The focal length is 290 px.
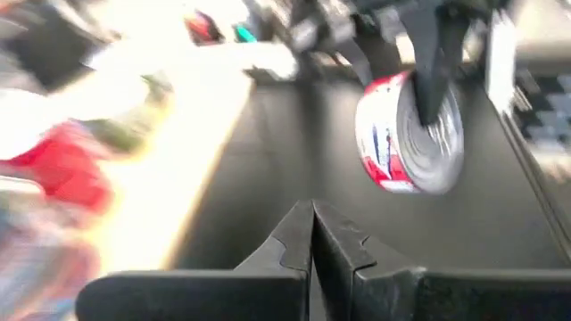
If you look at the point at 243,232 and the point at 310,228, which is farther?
the point at 243,232

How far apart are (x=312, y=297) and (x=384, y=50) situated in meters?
0.261

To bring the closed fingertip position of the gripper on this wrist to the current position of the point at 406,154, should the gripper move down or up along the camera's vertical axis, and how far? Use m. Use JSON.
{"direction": "up", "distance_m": 0.025}

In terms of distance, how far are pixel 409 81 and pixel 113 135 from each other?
293 millimetres

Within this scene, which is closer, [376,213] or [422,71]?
[422,71]

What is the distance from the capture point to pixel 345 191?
0.414 m

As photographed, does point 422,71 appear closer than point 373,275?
No

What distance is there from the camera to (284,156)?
483mm

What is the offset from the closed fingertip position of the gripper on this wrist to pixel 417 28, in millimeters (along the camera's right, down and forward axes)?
(69, -101, 64)

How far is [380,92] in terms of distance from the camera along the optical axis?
7.69 inches

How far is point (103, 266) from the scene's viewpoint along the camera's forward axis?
0.227 m

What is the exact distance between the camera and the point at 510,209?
0.357 m

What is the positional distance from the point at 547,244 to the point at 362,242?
38.0cm

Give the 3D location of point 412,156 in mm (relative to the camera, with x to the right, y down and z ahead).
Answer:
(84, -4, 193)

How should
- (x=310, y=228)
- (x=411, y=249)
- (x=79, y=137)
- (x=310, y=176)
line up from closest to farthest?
(x=310, y=228)
(x=79, y=137)
(x=411, y=249)
(x=310, y=176)

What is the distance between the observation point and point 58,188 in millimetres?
244

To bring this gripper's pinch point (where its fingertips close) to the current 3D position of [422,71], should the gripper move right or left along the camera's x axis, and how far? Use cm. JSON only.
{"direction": "right", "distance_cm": 7.6}

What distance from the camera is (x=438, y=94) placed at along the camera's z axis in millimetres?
192

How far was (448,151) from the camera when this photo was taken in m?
0.214

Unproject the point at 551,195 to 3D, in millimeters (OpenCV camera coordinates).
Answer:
(336, 42, 363)

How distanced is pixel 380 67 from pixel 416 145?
0.230ft

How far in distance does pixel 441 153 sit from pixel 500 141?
311mm

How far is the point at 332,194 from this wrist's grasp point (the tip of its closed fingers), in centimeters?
31.1

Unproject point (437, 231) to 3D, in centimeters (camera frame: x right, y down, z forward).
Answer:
(18.5, 8.4, 35.3)

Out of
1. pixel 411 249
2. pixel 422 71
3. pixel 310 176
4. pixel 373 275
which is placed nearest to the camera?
pixel 373 275

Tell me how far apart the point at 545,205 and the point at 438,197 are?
12.2cm

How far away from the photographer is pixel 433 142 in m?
0.207
